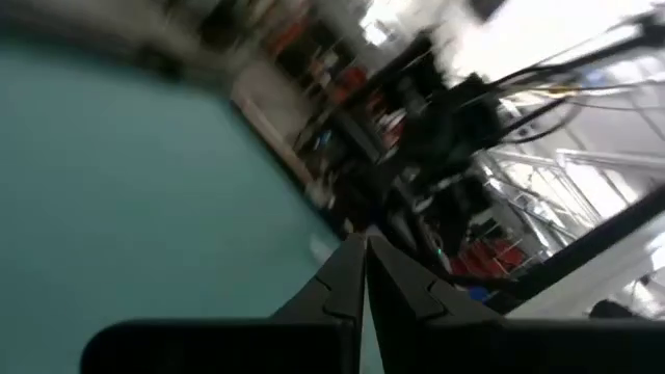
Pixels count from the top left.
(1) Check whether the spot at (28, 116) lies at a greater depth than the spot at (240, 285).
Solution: no
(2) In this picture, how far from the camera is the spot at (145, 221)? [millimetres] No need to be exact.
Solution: 337mm
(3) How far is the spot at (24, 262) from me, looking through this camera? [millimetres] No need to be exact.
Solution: 216mm
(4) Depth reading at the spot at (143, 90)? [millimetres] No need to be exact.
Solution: 517mm
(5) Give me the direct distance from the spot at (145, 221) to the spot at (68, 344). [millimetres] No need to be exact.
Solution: 149mm
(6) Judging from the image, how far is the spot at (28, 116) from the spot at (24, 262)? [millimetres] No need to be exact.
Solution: 160mm
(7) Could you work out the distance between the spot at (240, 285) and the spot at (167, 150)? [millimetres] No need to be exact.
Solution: 214mm
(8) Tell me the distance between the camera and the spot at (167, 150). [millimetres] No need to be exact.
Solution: 459mm
